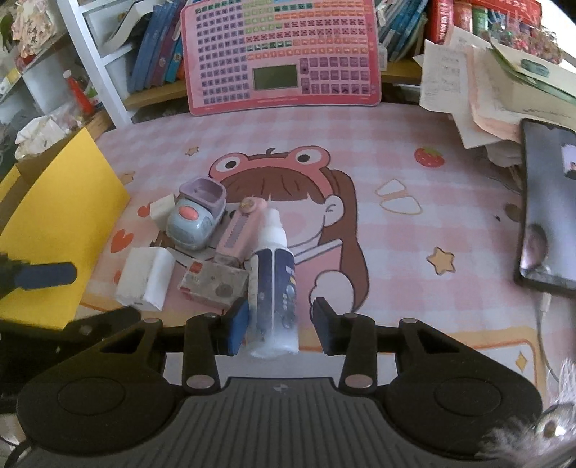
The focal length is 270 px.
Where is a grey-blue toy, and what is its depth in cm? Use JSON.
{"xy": [190, 226], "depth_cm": 20.6}
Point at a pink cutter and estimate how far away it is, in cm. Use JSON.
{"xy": [237, 230], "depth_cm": 22.5}
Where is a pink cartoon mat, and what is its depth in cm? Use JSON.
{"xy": [396, 162], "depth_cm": 26.6}
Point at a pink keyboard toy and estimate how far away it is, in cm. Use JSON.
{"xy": [284, 54], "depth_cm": 33.4}
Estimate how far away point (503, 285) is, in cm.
16.2
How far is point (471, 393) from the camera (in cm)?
4.3
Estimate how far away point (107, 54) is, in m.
0.376
